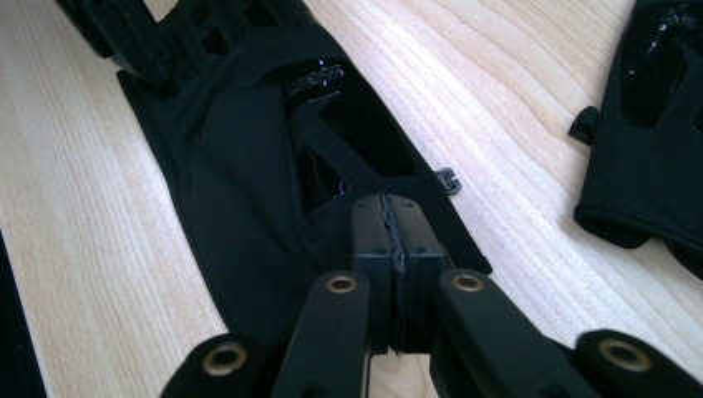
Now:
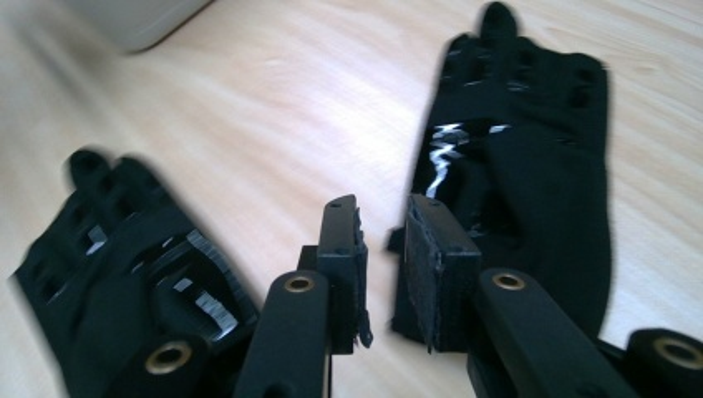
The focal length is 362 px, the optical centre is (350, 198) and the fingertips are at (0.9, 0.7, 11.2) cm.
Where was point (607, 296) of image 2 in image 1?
out of view
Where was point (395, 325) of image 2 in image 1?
[577, 215]
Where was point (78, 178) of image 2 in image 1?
out of view
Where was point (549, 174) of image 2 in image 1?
out of view
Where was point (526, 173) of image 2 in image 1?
out of view
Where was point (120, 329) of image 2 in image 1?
[250, 145]
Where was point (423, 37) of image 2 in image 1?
out of view
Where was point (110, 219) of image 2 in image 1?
[241, 23]
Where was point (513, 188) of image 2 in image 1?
out of view
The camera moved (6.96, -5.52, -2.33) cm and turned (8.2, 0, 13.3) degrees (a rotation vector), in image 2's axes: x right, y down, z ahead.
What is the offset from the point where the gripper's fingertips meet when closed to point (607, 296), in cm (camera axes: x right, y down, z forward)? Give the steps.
Same point in image 1: out of view, so can't triangulate
Depth ≈ 15.7 cm
Right of the camera ≈ 11.3 cm
Down from the camera ≈ 4.3 cm
Offset = (right, down, depth) − fingertips = (11.3, 4.3, 15.7) − (0.9, 0.7, 11.2) = (10.4, 3.6, 4.5) cm
Would the fingertips close on that exact spot? no
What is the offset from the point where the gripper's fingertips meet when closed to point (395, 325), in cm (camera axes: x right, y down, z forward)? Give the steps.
Same point in image 1: (577, 215)
Lens distortion: small
With the camera's turn undone = (577, 215) rotated by (-8.2, 0, -13.3) degrees = (582, 214)
Disparity in x = 582 − 395 = 187 px
Pixels from centre = 582 − 350 = 232 px
Depth = (focal length × move right − pixels from centre × move ahead) / disparity = (362 × 6.96 − 232 × (-2.33)) / 187 = (2519.52 − (-540.56)) / 187 = 3060.08 / 187 = 16.4 cm
Right of the camera = (x − centre x) × depth / focal length = (395 − 350) × 16.4 / 362 = 2.0 cm
Down from the camera = (y − centre y) × depth / focal length = (325 − 198) × 16.4 / 362 = 5.8 cm
Offset = (right, down, depth) − fingertips = (2.0, 5.8, 16.4) − (0.9, 0.7, 11.2) = (1.1, 5.1, 5.2) cm
Would the fingertips close on that exact spot? no
